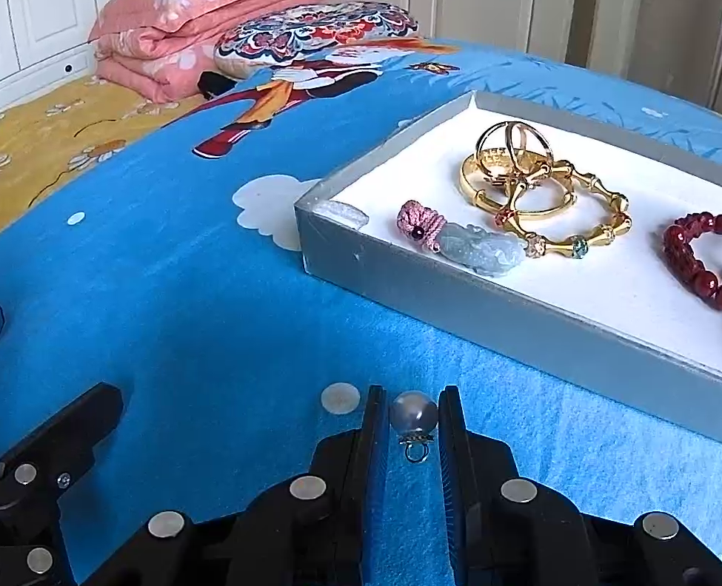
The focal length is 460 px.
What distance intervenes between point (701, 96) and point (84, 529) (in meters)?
0.878

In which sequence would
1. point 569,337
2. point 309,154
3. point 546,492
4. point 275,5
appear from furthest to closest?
point 275,5
point 309,154
point 569,337
point 546,492

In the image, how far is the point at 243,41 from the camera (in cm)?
66.4

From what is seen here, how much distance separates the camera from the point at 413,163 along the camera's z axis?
229 millimetres

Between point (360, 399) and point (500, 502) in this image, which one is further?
point (360, 399)

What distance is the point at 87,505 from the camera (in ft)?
0.386

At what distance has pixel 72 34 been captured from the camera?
1.459 metres

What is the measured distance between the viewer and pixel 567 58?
28.20 inches

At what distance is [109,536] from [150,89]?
42.89 inches

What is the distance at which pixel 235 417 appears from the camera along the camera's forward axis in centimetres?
14.2

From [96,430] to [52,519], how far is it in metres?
0.040

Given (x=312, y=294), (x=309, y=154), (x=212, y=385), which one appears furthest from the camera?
(x=309, y=154)

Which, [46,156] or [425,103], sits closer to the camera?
[425,103]

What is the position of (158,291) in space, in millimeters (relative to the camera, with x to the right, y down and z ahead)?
(-90, 0, 189)

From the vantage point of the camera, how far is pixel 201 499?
0.397 feet

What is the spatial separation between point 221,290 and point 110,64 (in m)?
1.356

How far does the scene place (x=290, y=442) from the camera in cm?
13.5

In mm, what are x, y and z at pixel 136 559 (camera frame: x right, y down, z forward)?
(-37, 42, 57)

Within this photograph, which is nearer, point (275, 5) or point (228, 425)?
point (228, 425)

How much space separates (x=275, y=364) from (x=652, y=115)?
0.381 metres

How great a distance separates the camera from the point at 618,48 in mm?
608

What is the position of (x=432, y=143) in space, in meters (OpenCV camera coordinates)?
(0.038, -0.082, 0.239)

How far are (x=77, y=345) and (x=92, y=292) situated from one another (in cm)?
3.2
